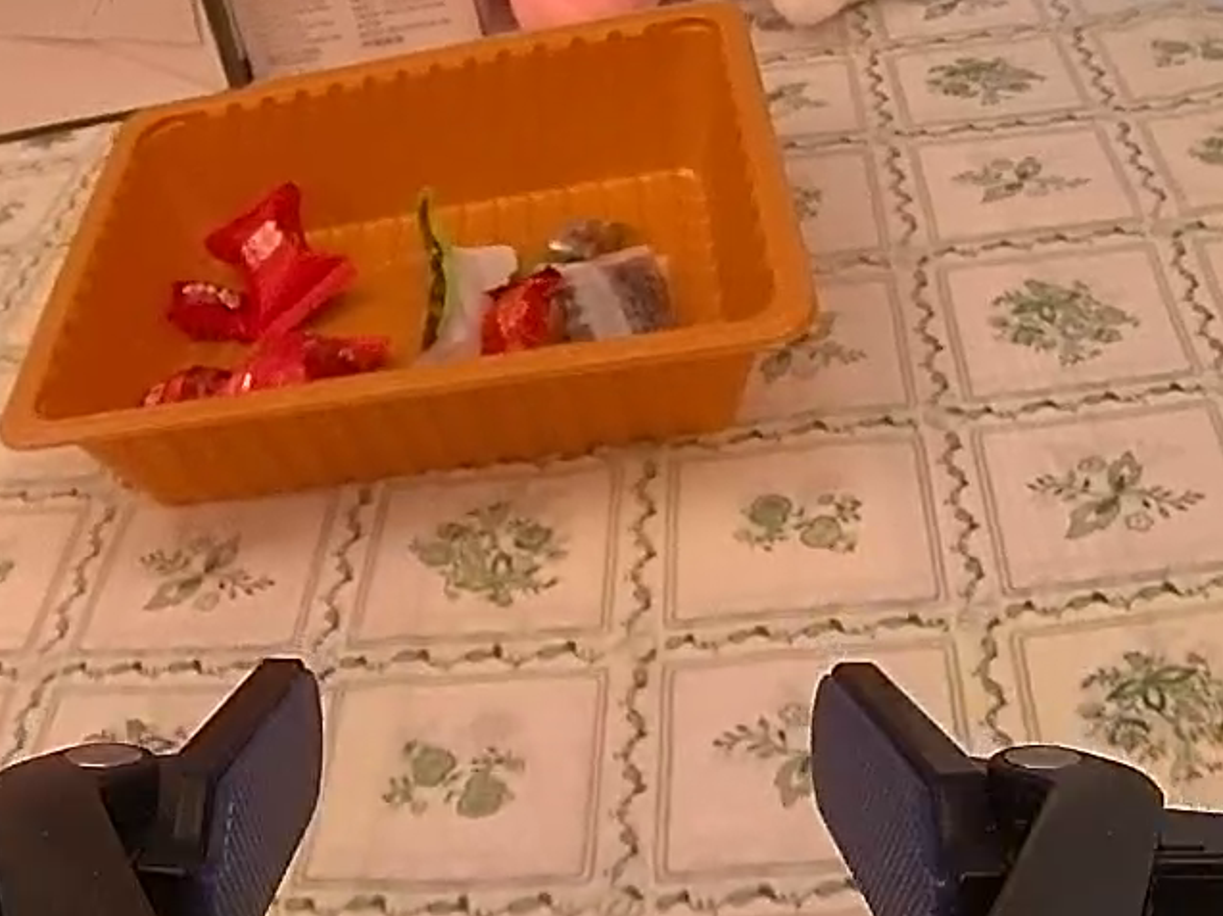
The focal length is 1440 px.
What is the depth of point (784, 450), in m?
0.47
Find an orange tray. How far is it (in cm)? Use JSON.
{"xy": [628, 118], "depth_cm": 59.2}
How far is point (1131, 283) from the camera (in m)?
0.50
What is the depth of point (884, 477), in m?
0.45
